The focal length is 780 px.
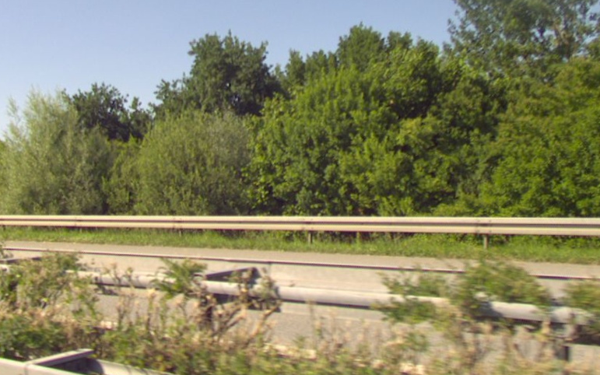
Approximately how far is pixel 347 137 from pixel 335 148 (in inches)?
22.7

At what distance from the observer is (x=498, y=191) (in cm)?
1917

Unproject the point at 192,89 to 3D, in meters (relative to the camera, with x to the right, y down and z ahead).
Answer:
(-6.09, -5.33, 43.36)

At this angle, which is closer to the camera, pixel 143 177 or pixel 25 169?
pixel 143 177

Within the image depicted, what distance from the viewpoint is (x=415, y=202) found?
20815 mm

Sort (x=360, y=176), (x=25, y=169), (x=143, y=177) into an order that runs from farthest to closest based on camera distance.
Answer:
(x=25, y=169) > (x=143, y=177) > (x=360, y=176)

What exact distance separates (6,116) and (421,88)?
14998 millimetres

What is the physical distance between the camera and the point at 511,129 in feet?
61.6

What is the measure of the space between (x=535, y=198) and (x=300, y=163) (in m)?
6.24

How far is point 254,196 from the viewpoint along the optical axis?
23.2 m

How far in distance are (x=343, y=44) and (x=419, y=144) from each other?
32835mm

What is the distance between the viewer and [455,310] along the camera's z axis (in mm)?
3645

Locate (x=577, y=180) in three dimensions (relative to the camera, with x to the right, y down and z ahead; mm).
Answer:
(5779, -152, 17705)

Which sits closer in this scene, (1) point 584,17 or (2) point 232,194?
(2) point 232,194

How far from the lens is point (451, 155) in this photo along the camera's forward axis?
2048 centimetres

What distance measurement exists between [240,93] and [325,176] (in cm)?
1829

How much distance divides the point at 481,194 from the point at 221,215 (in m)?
8.02

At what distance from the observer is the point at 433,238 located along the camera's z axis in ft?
64.5

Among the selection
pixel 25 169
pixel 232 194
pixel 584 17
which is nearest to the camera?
pixel 232 194

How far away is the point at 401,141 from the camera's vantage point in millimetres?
20365

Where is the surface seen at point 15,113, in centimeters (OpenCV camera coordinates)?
(-1044, -263, 2730)

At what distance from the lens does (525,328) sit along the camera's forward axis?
3896mm

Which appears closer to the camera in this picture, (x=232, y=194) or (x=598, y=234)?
(x=598, y=234)
